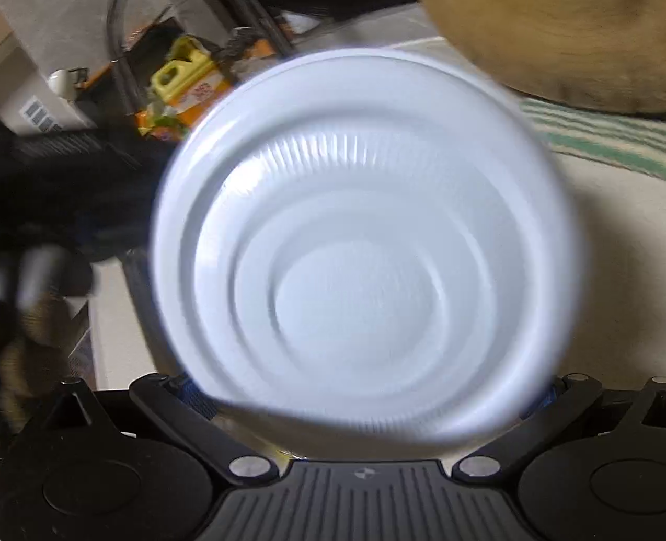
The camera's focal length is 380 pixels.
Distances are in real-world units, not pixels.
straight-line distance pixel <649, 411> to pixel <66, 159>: 183 millimetres.
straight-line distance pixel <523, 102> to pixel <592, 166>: 106 millimetres.
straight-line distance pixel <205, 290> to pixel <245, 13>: 451 millimetres.
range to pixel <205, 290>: 94 millimetres.
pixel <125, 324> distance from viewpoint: 493 millimetres.
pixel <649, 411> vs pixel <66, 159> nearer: Pixel <649, 411>.
